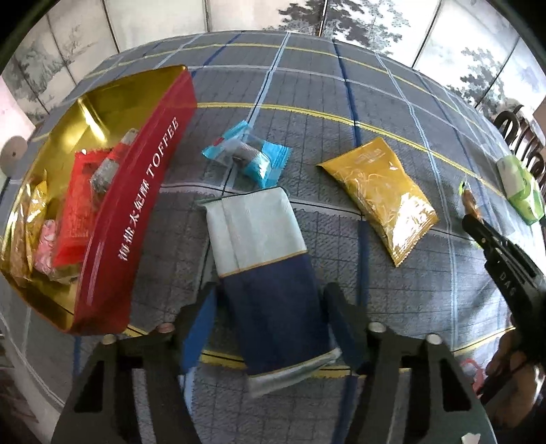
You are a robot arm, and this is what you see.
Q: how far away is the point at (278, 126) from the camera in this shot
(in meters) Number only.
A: 0.175
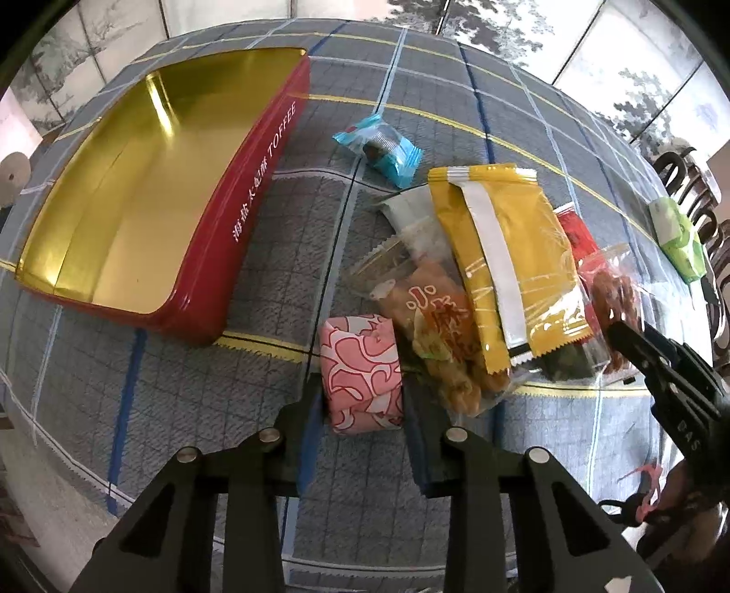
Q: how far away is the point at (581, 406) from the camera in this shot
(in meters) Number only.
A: 0.143
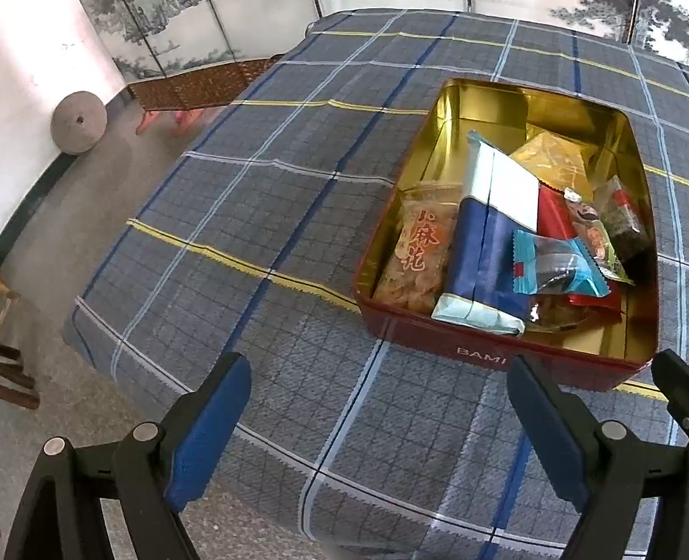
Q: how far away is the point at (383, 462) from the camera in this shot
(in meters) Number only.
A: 0.183
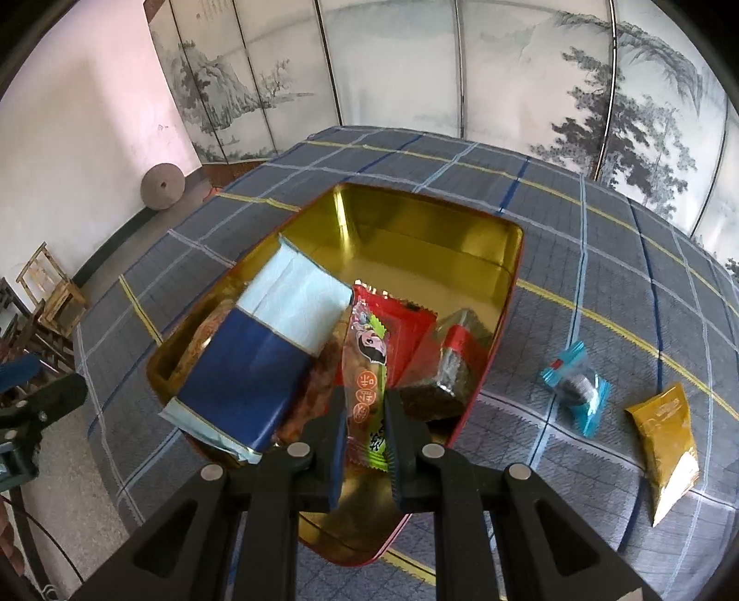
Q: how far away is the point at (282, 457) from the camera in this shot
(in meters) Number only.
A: 0.072
